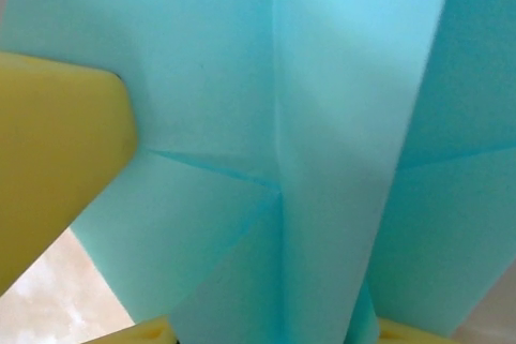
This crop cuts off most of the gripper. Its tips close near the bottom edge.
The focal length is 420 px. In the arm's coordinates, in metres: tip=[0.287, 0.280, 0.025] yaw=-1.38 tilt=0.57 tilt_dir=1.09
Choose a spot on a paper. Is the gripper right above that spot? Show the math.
Paper: pixel (281, 45)
Spot straight below the gripper: (268, 332)
Error right in the image ~ 0.006 m
Error up in the image ~ 0.060 m
Image right, in the arm's axes = (cos(yaw), sin(yaw)) = (cos(-1.38), sin(-1.38)) = (0.190, -0.982)
Image up, in the arm's axes = (-sin(yaw), cos(yaw)) = (0.982, 0.190)
Move = error right * image right + error up * image up = 0.006 * (0.190, -0.982) + 0.060 * (0.982, 0.190) = (0.060, 0.006) m
Target = tip + move = (0.287, 0.280) + (0.060, 0.006) = (0.347, 0.286) m
Length of the move = sqrt(0.060**2 + 0.006**2) = 0.060 m
Lined up (within 0.02 m)? 0.060 >= 0.02, so no
